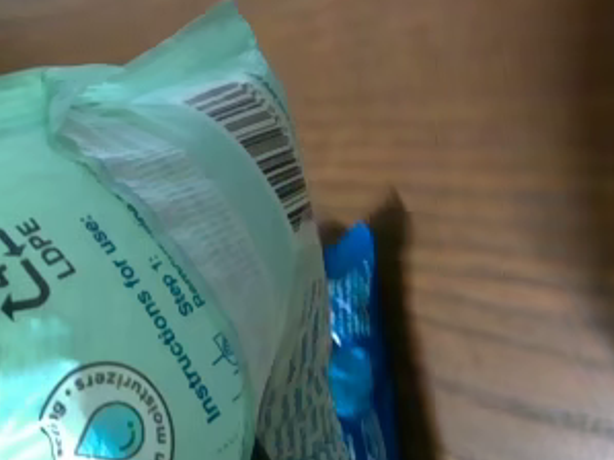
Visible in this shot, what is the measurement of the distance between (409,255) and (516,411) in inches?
1.82

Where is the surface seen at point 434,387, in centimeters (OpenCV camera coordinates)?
(3.3, 4.2, 18.7)

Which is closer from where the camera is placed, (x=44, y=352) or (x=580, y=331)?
(x=44, y=352)

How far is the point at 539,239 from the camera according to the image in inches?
6.48

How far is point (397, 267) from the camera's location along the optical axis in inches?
7.57

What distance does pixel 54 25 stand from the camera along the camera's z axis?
32.9 cm

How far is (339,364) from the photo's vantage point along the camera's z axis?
0.591 feet

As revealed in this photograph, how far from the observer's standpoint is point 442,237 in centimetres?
18.1

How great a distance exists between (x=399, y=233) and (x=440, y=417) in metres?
0.050

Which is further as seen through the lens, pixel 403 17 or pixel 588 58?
pixel 403 17

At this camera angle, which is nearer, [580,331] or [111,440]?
[111,440]

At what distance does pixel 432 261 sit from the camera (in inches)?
7.26

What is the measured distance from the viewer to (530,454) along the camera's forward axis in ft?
0.557

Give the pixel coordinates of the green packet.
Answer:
(72, 296)

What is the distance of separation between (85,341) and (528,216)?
12.4cm

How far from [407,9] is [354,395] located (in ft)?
0.333

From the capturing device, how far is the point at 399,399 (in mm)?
195

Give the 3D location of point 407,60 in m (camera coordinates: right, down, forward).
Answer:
(0.025, -0.044, 0.185)
